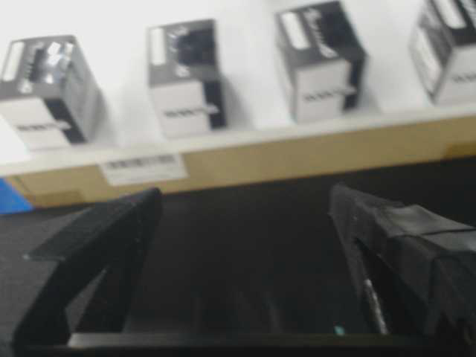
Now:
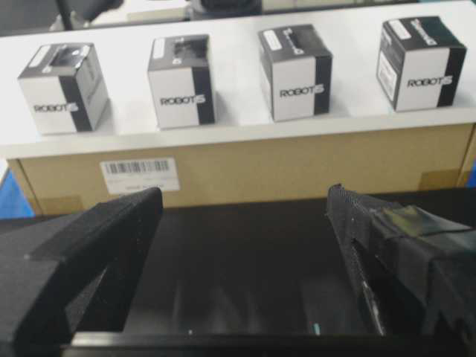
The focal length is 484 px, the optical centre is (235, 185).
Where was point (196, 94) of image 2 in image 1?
[207, 105]
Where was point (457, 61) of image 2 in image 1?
out of view
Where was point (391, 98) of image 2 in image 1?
[430, 89]
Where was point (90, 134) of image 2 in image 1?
[85, 146]
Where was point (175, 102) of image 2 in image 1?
[182, 114]
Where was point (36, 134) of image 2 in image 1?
[24, 150]
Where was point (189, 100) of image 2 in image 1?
[199, 112]
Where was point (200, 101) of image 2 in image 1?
[212, 112]
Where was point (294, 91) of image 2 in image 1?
[320, 95]
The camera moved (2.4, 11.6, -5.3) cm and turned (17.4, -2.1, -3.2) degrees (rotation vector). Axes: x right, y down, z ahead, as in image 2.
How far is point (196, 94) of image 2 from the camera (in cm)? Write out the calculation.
In image 1: (207, 105)
Lens distortion: small
Corrected for the turn = (207, 105) rotated by (-17.4, 2.1, 3.2) degrees = (225, 252)
Disparity in y = 252 - 94 = 158 px
Pixels from centre = 252 - 185 = 67 px
Depth = (focal length · move down - pixels from centre · move ahead) / disparity = (484 · 11.6 - 67 · (-5.3)) / 158 = (5614.4 - (-355.1)) / 158 = 5969.5 / 158 = 37.8 cm
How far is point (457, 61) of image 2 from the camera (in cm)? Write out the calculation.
In image 1: out of view, so can't triangulate
Depth ≈ 36.6 cm
